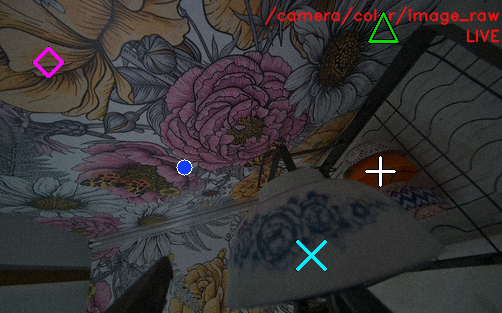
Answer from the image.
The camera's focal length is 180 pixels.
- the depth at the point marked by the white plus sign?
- Roughly 31.9cm from the viewpoint.
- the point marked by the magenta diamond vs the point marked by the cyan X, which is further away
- The point marked by the magenta diamond is deeper.
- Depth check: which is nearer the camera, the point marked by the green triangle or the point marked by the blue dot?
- That would be the point marked by the green triangle.
